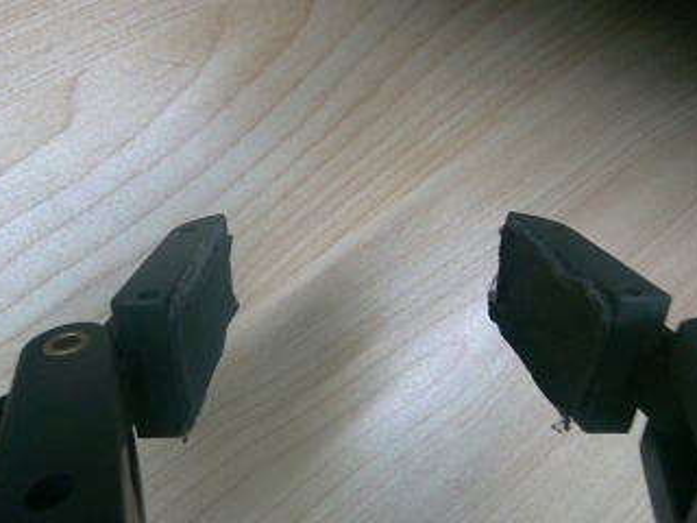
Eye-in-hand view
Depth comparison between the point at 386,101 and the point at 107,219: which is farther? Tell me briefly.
I think the point at 386,101.
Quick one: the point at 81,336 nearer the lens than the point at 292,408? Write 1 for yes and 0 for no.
1
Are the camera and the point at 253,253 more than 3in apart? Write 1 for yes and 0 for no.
1
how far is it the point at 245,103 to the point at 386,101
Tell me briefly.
It comes to 1.8in.
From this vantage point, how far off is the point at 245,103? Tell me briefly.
The camera is 5.8in from the point at 245,103.
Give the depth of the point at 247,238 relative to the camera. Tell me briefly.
Roughly 5.5in from the viewpoint.
